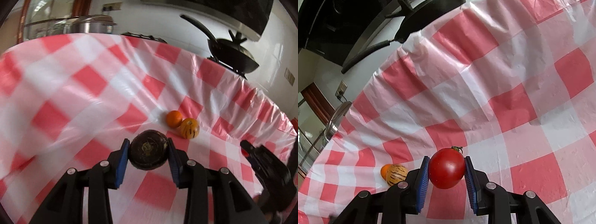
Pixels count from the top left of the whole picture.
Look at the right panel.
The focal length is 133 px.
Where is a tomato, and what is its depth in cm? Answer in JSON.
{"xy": [447, 168], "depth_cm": 10.2}
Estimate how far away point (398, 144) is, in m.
0.249
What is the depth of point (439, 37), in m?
0.120
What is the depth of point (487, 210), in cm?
6.2
